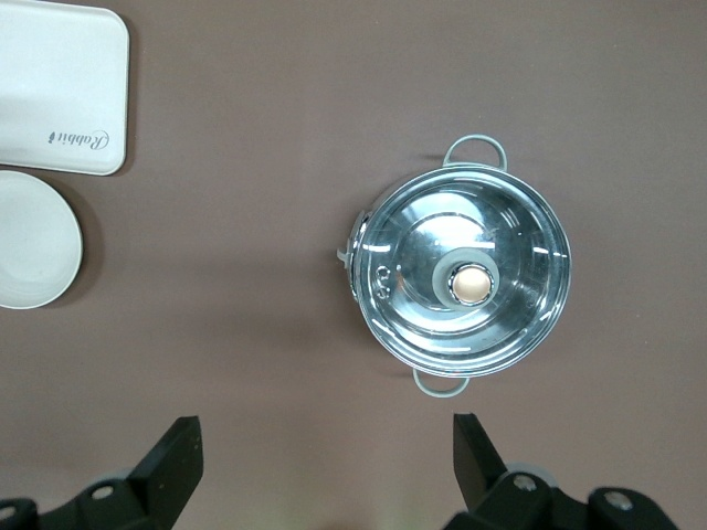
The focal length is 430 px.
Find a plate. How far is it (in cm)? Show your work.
Location: (40, 232)
Edge pixels: (41, 181), (41, 305)
Span in pixels = 305 - 181 = 124 px
Real span ≈ 18.0 cm
Distance from the camera = focal length · real span / span in pixels = 430 · 18.0 / 124 = 62.4 cm
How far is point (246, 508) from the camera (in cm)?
67.8
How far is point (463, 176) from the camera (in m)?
0.477
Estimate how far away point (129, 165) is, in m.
0.608
